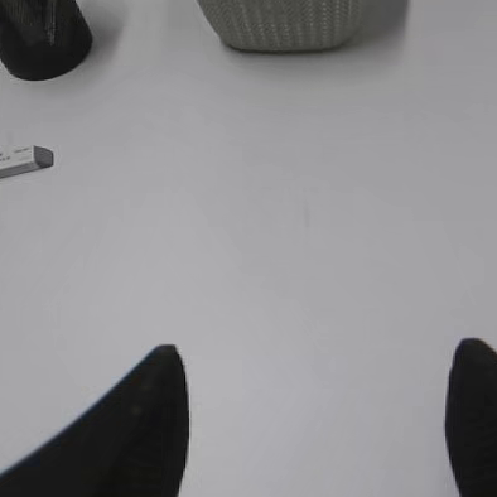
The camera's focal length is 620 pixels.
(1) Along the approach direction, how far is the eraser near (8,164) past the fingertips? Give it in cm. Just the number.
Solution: 35.3
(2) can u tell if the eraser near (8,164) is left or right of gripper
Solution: left
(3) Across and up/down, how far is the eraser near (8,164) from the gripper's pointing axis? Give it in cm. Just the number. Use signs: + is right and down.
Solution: [-22.2, 5.1]
